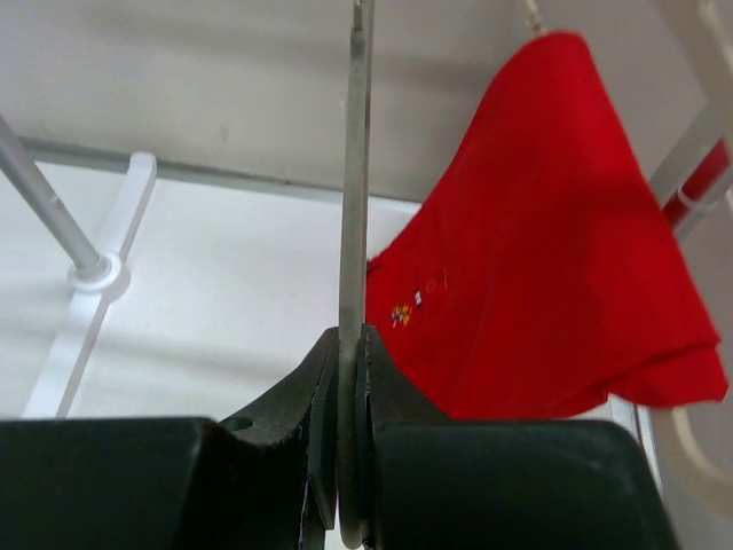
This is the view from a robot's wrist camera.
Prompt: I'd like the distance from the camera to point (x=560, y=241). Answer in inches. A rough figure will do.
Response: 10 in.

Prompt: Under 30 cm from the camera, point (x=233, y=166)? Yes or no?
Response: No.

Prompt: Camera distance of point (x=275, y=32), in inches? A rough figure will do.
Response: 19 in.

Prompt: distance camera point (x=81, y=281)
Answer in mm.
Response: 486 mm.

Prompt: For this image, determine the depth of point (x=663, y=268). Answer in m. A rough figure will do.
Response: 0.23 m.

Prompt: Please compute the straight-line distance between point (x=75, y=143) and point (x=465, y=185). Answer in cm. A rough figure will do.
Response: 58 cm.

